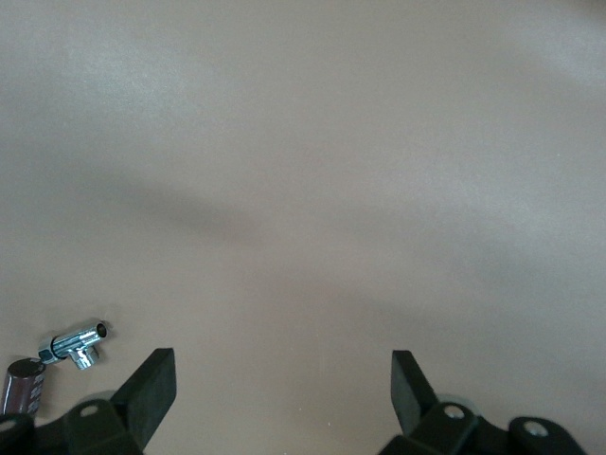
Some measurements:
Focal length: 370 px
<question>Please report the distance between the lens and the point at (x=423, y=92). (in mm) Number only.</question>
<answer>321</answer>
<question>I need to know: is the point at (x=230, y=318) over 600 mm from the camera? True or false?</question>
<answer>False.</answer>
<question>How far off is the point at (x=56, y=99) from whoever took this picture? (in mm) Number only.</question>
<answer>317</answer>
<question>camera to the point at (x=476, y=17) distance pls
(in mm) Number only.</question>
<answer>310</answer>
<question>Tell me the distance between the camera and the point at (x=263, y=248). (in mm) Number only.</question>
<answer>348</answer>
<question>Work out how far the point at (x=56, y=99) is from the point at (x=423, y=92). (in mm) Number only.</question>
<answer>321</answer>
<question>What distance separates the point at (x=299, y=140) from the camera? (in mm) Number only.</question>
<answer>328</answer>
